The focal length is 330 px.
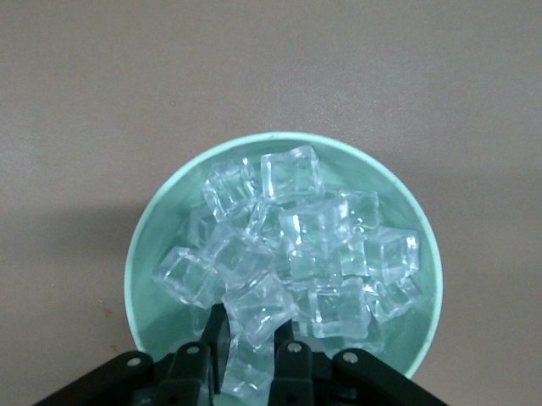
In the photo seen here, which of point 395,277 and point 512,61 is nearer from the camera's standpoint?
point 395,277

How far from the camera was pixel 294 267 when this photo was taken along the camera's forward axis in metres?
0.146

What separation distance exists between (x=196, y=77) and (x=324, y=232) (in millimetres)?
111

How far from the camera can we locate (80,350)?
19.5cm

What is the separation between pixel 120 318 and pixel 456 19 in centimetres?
25.6

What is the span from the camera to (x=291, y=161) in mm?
144

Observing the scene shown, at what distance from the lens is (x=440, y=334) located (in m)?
0.195

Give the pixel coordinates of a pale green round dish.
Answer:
(153,255)

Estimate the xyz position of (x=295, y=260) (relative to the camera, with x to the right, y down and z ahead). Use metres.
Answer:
(0.010, 0.025, 0.146)

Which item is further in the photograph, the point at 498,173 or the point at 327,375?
the point at 498,173

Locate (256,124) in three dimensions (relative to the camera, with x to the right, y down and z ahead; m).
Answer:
(-0.009, -0.044, 0.182)

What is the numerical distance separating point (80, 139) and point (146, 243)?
88mm

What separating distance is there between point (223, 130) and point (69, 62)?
0.302 feet

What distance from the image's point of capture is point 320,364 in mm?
113

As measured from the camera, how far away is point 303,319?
0.482 feet

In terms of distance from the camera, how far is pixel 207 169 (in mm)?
142

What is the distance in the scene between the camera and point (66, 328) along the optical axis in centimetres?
19.4

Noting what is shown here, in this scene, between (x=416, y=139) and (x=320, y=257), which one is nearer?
(x=320, y=257)
